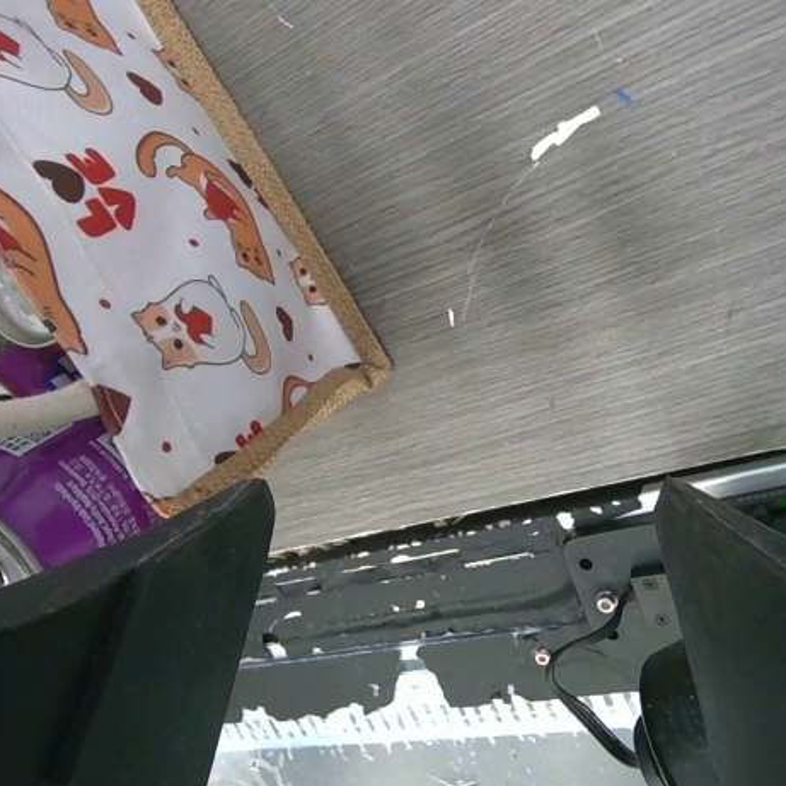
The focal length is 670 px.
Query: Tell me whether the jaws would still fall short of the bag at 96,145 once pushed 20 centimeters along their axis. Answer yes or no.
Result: no
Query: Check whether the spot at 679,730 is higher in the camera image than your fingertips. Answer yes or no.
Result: No.
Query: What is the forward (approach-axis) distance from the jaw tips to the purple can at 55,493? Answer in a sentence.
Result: In the gripper's forward direction, the gap from the tips to the purple can at 55,493 measures 2.3 centimeters.
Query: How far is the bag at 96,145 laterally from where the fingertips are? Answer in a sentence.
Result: The TCP must translate sideways to align with the bag at 96,145, by 12.5 centimeters left.
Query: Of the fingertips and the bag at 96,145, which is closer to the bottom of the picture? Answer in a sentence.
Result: The fingertips are closer to the bottom edge than the bag at 96,145.
